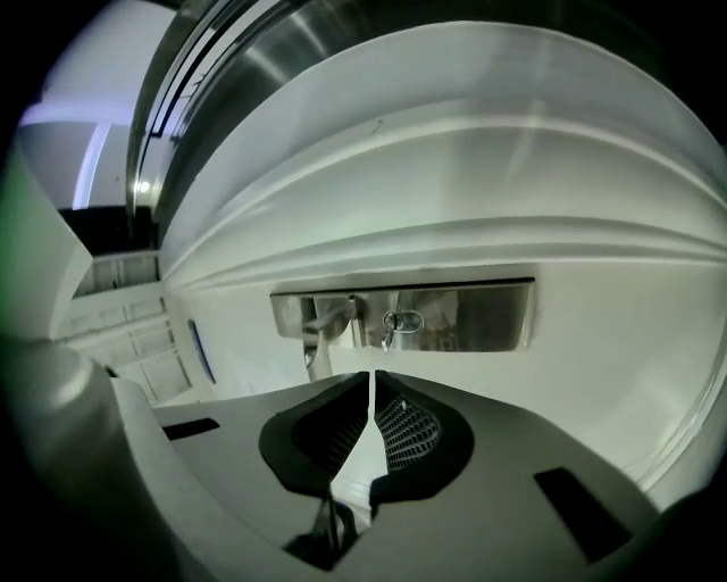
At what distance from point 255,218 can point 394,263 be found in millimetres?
175

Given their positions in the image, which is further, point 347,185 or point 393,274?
point 393,274

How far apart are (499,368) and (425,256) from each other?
0.487ft

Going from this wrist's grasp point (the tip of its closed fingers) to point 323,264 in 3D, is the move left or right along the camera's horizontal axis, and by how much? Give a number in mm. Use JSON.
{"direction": "left", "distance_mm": 37}

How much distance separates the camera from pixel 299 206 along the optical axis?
0.500 feet

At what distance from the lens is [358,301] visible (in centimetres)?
18.6

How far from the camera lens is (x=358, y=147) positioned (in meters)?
0.11

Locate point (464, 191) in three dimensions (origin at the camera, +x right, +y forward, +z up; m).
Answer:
(0.072, 0.106, 0.073)

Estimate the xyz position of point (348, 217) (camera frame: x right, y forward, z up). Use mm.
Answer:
(-16, 142, 63)

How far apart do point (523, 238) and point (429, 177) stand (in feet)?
0.28

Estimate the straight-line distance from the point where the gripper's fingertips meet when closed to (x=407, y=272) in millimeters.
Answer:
103

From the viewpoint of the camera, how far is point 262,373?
332 mm

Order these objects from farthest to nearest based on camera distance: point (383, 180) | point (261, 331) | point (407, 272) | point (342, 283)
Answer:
point (261, 331), point (342, 283), point (407, 272), point (383, 180)

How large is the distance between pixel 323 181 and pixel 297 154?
48mm

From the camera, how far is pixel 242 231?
0.19m

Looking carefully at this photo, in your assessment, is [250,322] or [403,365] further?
[250,322]

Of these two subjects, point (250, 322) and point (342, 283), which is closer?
point (342, 283)

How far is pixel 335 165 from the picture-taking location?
0.413 feet

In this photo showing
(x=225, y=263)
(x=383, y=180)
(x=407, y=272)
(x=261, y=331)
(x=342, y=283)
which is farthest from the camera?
(x=261, y=331)

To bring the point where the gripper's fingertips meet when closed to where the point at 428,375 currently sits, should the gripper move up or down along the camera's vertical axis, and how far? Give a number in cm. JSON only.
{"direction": "down", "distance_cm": 4.7}

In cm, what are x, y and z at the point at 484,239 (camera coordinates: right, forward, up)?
(8.7, 11.0, 3.8)

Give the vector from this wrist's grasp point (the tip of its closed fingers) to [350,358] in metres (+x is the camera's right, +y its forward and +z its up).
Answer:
(-0.015, 0.115, -0.040)

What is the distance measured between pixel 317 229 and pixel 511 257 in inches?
6.65

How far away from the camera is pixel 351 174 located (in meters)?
0.13

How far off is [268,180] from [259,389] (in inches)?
18.00

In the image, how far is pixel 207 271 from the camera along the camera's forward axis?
11.14 inches

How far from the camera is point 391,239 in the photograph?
137mm
